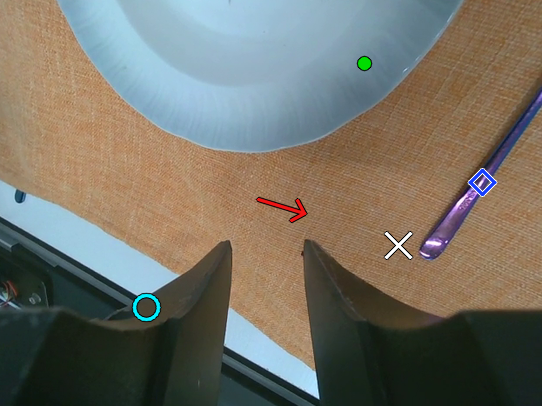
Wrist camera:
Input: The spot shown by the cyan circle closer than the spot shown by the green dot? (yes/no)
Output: yes
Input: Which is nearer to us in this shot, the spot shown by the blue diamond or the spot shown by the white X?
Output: spot shown by the blue diamond
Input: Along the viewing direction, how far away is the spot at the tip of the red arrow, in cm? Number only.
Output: 21.4
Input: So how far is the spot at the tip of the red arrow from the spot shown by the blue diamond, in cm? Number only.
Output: 9.8
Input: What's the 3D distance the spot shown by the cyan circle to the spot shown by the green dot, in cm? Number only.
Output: 12.3
